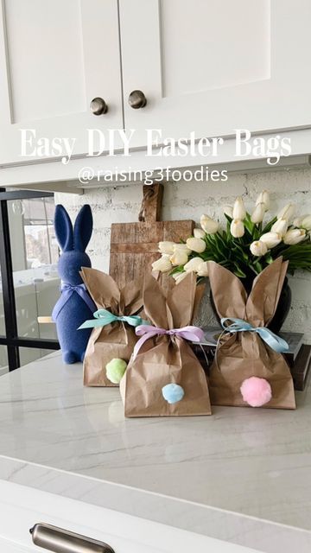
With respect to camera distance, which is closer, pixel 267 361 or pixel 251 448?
pixel 251 448

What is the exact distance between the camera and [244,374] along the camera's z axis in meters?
0.75

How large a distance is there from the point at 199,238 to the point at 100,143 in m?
0.32

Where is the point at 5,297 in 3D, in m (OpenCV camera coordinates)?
(-0.62, 0.09, 1.69)

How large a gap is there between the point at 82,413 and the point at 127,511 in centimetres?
25

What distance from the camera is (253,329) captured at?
745mm

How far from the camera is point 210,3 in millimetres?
739

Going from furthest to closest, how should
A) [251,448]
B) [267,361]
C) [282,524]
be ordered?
[267,361]
[251,448]
[282,524]

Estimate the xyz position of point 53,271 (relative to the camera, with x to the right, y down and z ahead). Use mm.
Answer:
(-426, -20, 1685)

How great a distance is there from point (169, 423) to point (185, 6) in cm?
77

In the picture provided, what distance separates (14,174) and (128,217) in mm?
367

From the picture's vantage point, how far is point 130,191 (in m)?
1.24

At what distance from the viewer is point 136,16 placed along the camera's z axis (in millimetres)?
792

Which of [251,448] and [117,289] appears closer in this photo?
[251,448]

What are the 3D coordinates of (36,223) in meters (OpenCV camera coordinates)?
(-0.49, -0.22, 1.68)

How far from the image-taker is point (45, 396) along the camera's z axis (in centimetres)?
87

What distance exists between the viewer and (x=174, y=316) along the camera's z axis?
787 millimetres

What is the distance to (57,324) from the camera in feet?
3.51

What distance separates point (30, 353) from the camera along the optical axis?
1.66 meters

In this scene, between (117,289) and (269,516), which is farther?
(117,289)

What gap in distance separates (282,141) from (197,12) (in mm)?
286

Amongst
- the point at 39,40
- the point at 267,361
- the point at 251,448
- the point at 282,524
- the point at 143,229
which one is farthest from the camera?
the point at 143,229

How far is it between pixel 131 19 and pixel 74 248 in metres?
0.53
